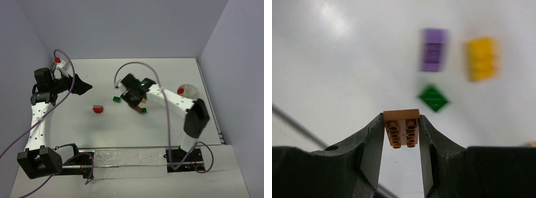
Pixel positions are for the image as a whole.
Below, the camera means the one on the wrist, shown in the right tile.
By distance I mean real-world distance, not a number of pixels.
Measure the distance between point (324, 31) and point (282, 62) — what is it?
8.0cm

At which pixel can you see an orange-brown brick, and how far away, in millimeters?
(401, 123), 139 millimeters

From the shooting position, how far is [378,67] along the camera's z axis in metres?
0.23

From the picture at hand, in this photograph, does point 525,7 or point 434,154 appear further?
point 525,7

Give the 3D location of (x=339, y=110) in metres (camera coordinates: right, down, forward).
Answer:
(-0.113, 0.020, 0.267)

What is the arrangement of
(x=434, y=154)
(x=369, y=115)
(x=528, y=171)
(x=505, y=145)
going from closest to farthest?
(x=528, y=171), (x=434, y=154), (x=369, y=115), (x=505, y=145)

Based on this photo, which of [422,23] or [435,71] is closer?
[422,23]

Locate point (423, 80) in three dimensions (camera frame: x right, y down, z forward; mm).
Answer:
(26, -27, 248)

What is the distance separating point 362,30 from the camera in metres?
0.21

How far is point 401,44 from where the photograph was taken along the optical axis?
0.22 meters

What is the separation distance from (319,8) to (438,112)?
0.735 feet

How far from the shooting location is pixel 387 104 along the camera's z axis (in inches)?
10.46

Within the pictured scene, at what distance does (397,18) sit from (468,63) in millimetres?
119

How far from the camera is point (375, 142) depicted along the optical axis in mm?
104

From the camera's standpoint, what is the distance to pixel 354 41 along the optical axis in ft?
0.70

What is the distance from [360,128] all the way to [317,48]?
0.15m

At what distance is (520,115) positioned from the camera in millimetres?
292

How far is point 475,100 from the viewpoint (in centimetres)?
27.0
